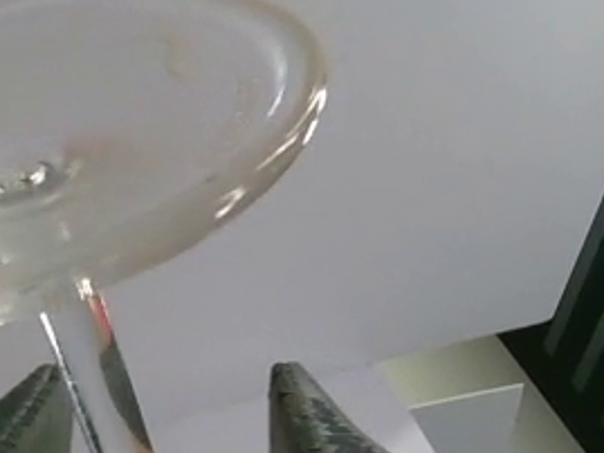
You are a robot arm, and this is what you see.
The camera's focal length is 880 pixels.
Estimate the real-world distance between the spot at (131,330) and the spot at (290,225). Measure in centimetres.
A string stretched from the spot at (131,330) to the spot at (290,225) would measure 21.3 centimetres.
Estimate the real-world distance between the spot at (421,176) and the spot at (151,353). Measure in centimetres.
A string stretched from the spot at (421,176) to the spot at (151,353) would measure 36.4 centimetres.
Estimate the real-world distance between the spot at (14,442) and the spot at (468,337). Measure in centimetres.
A string stretched from the spot at (14,442) to the spot at (468,337) would measure 114.9 centimetres.
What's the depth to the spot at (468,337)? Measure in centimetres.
Along the camera's viewing axis, the spot at (468,337) is 121.5 centimetres out.
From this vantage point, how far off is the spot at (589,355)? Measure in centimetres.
The distance from the camera to the spot at (589,355) is 254.6 centimetres.
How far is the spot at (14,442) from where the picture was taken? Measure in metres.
The depth of the spot at (14,442) is 0.102 metres.
